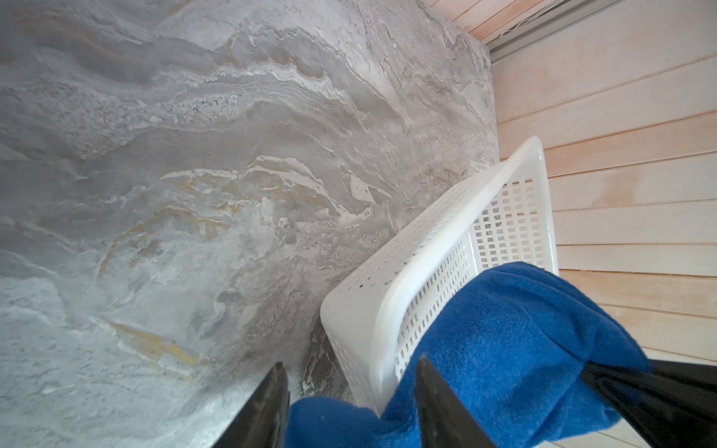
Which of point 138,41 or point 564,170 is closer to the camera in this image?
point 138,41

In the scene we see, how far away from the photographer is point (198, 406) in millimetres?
150

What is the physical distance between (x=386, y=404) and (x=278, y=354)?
0.108 m

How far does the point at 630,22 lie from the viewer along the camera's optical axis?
401mm

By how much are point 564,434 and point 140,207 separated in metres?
0.309

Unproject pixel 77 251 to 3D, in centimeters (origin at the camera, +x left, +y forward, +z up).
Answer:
(13.0, 11.8, -0.9)

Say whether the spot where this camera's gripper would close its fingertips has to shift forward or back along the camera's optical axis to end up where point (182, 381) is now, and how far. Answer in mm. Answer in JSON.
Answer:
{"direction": "forward", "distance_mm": 51}

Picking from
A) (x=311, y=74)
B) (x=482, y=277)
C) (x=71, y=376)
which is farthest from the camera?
(x=311, y=74)

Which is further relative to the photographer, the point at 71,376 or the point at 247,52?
the point at 247,52

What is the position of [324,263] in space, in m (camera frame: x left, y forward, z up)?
(0.023, 0.214, -0.026)

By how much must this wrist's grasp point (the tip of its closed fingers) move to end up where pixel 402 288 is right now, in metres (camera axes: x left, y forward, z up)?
(-0.024, 0.019, 0.026)

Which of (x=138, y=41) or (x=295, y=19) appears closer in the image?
(x=138, y=41)

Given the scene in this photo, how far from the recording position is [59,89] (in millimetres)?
116

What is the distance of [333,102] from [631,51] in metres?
0.533

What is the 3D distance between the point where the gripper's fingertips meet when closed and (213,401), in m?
0.115

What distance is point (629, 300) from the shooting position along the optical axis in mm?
479

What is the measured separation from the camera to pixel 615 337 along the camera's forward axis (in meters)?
0.170

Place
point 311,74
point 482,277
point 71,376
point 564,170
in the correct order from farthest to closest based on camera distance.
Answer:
1. point 564,170
2. point 311,74
3. point 482,277
4. point 71,376

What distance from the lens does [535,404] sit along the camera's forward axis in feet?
0.518

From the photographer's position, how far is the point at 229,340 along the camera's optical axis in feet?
0.533

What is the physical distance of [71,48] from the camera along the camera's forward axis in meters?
0.119

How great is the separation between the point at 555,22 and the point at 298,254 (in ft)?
1.952

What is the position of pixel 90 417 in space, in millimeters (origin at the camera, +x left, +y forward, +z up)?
(125, 120, -84)

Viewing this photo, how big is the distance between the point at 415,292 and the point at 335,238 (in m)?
0.117

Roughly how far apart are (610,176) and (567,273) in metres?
0.195

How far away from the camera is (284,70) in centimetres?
19.2

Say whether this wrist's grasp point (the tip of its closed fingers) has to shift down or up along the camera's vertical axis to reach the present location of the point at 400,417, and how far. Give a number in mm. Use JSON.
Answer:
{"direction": "down", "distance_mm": 18}
